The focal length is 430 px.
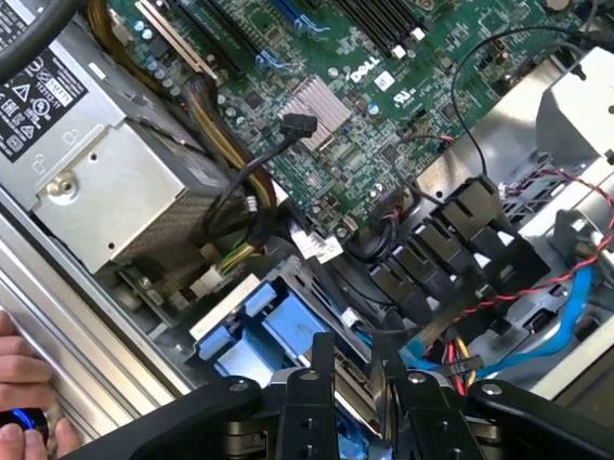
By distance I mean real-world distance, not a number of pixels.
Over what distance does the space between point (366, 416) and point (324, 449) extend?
0.156m

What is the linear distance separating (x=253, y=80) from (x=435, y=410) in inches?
12.20

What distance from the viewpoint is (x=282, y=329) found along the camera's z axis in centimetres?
21.4

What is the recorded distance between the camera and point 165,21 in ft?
1.098

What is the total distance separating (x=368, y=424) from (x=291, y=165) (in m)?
0.206

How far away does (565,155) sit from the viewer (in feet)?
0.945

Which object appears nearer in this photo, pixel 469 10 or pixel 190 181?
pixel 190 181

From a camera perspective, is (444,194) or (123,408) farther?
(123,408)

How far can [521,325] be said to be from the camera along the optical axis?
0.861ft

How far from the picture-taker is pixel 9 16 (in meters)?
0.201

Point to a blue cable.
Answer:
[567,319]

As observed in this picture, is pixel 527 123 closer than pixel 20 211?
No

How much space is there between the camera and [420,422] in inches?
3.46

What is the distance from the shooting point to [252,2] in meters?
0.343

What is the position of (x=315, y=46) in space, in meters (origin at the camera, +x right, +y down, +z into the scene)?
(0.007, -0.149, 0.344)

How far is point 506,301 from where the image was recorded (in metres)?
0.261

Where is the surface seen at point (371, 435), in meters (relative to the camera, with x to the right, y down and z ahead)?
(0.037, 0.118, 0.243)

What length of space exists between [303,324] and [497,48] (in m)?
0.267
